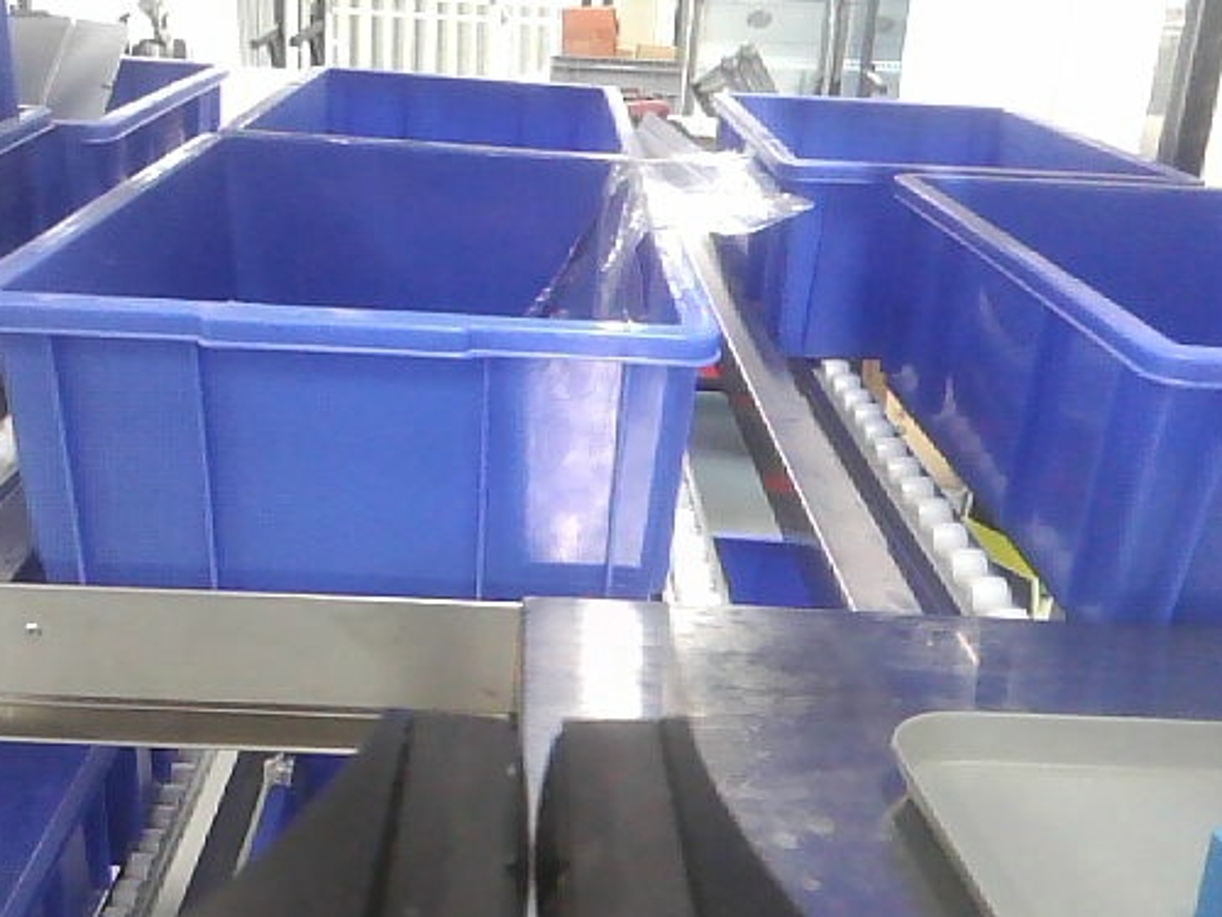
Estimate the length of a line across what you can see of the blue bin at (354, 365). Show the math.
Physical size ≈ 31.9 cm
Opposite edges: (3, 351), (692, 379)
Size in pixels = sqrt((692 - 3)^2 + (379 - 351)^2) = 690 px
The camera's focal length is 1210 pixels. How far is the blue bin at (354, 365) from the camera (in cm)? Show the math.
Depth = focal length * physical size / size in pixels = 1210 * 31.9 / 690 = 55.9 cm
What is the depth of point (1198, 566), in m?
0.602
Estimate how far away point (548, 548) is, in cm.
60.9
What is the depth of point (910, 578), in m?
0.747
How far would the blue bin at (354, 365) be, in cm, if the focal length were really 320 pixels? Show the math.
Depth = focal length * physical size / size in pixels = 320 * 31.9 / 690 = 14.8 cm
